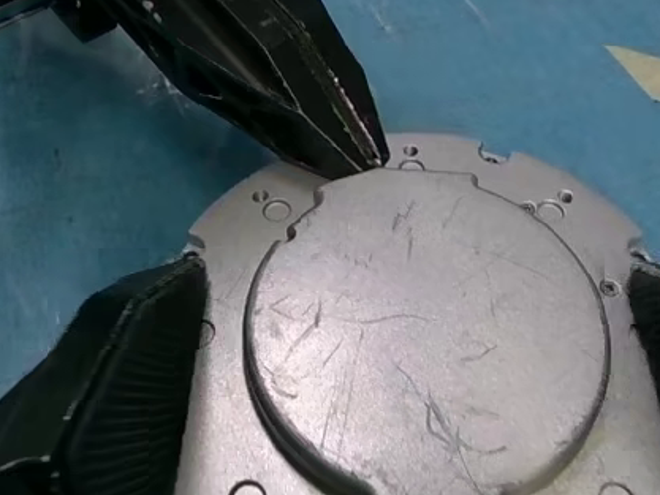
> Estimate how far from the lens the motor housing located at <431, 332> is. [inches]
3.5
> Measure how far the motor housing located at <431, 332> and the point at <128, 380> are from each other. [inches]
1.6
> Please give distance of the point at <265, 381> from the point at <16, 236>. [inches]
4.0
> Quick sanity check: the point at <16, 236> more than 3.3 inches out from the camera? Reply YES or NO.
YES.
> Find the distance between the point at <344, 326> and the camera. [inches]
3.6
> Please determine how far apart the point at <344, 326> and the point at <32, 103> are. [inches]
5.4
